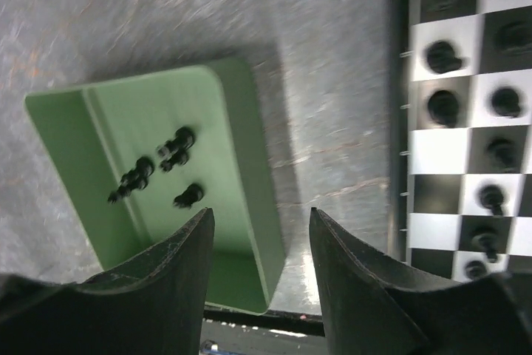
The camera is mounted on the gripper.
What would the coordinates of the small black chess pawn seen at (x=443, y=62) be in the camera's reference frame (x right, y down, z forward), in cm? -> [10.3, -6.7, 18.2]
